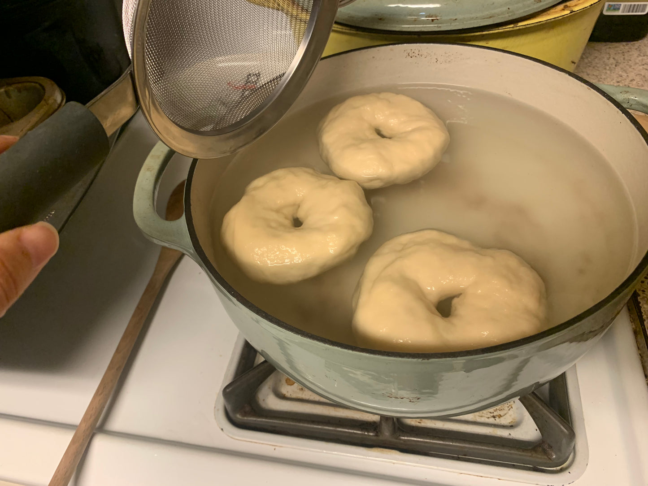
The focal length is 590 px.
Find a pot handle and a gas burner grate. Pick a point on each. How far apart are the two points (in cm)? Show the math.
Pot handle: pixel (148, 204), depth ≈ 34.2 cm
Gas burner grate: pixel (407, 435), depth ≈ 35.0 cm
Offset in the image plane ≈ 20.5 cm
Depth offset = 35.0 − 34.2 = 0.8 cm
Distance = √(offset in the image plane² + depth offset²) = √(20.5² + 0.8²) = 20.5 cm
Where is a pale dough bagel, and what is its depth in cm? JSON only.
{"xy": [440, 279], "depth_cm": 35.8}
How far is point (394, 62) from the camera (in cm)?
45.5
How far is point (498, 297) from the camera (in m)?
0.340
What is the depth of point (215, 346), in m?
0.405
